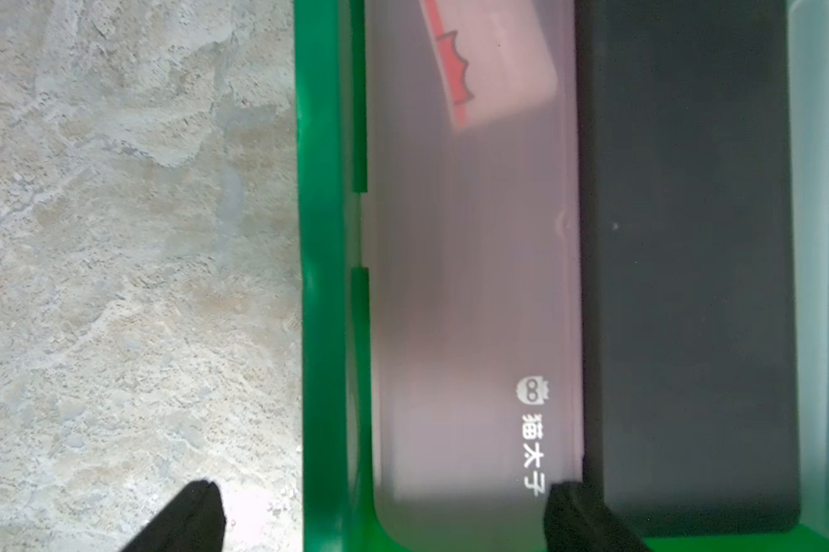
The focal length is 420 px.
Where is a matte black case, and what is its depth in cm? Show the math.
Position in the image: (686, 198)
Edges: (581, 228), (791, 224)
Size in the image = √((791 − 581)² + (228 − 224)²) = 210 px
Physical size ≈ 6.9 cm
Distance = focal length × physical size ÷ size in the image = 420 × 6.9 ÷ 210 = 13.8 cm
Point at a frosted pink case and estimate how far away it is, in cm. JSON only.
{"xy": [468, 203], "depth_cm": 14.2}
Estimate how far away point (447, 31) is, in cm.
14.2
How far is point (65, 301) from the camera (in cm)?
16.7
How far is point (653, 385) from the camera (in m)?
0.139
